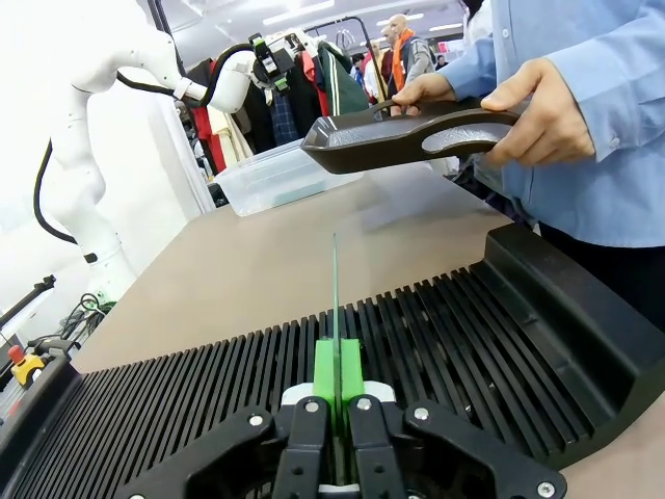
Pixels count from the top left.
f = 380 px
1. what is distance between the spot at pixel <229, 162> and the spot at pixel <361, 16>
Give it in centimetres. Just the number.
556.3
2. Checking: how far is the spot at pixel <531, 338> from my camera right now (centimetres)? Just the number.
19.1
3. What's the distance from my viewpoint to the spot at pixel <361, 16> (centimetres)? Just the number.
581.6
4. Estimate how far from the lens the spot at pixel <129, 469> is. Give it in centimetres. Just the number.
18.7
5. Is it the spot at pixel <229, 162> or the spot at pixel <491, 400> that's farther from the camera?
spot at pixel <229, 162>
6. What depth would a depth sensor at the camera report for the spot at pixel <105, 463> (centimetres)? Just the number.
19.5
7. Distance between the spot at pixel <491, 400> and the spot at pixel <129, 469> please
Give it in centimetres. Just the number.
22.0
